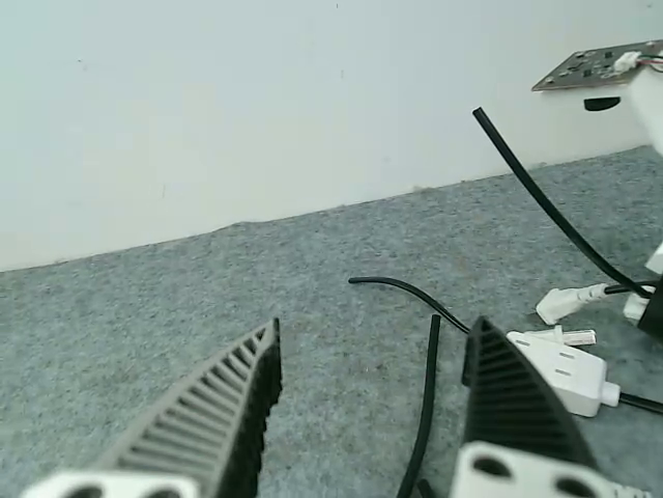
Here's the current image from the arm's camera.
The photo places the spot at pixel column 289, row 288 at a depth of 37.4cm.
The spot at pixel column 350, row 415 has a depth from the camera of 26.1cm.
The scene depth at the spot at pixel column 244, row 205 is 45.8cm.
Of the spot at pixel column 337, row 171 and the spot at pixel column 443, row 33, the camera is closer to the spot at pixel column 443, row 33.
The depth offset of the spot at pixel column 471, row 149 relative to the spot at pixel column 435, row 387 is 17.0cm.
